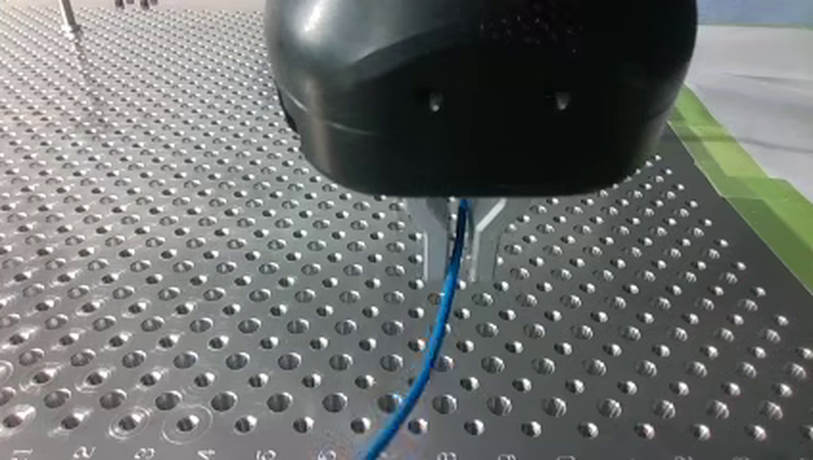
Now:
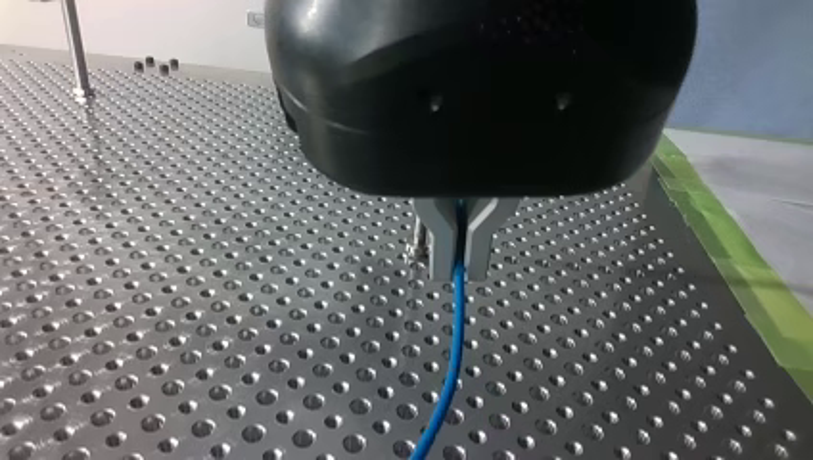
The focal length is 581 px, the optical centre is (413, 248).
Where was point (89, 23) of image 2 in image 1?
out of view
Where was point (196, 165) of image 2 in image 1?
[188, 82]
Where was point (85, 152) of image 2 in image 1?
[83, 78]
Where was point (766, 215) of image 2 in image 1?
[724, 90]
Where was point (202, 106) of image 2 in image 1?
[185, 33]
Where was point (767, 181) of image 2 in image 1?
[729, 62]
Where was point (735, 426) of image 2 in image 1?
[677, 244]
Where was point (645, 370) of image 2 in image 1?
[602, 210]
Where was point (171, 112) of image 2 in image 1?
[157, 39]
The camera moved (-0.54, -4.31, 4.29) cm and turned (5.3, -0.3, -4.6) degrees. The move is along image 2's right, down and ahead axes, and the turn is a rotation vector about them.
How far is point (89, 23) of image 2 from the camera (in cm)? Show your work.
Match in image 1: out of view, so can't triangulate
Depth by eye ≈ 117.1 cm
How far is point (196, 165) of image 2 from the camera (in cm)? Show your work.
Match in image 1: (188, 82)
Lens distortion: small
Corrected for the turn = (188, 82) rotated by (-5.3, 0.3, 4.6) degrees = (208, 122)
Disparity in y = 122 - 165 = -43 px
Pixels from centre = 122 - 248 = -126 px
Depth = (focal length × move down - pixels from centre × move ahead) / disparity = (581 × (-4.31) - (-126) × 4.29) / (-43) = (-2504.11 - (-540.54)) / (-43) = -1963.57 / (-43) = 45.7 cm
